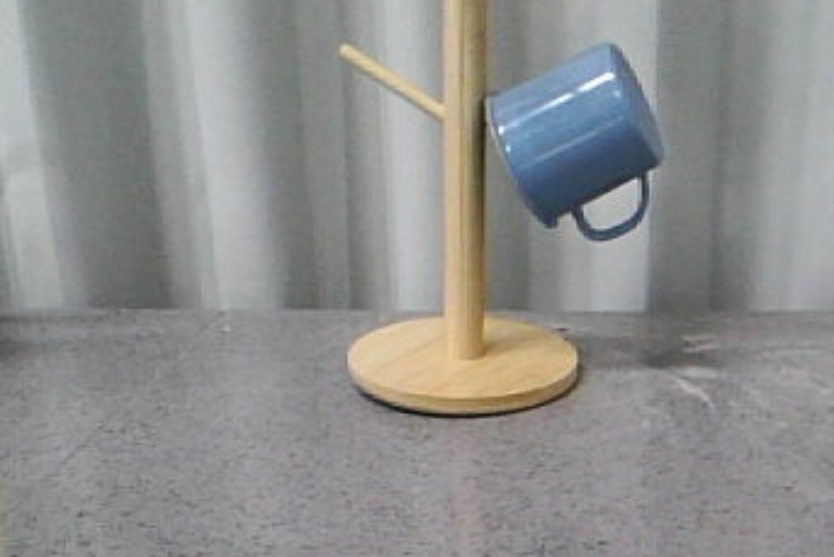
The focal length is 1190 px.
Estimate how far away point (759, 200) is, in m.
0.78
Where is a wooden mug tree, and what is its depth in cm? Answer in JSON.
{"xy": [468, 361], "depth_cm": 64.3}
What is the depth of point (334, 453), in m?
0.56
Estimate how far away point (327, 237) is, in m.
0.79
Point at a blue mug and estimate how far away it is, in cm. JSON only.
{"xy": [577, 130], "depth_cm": 56.1}
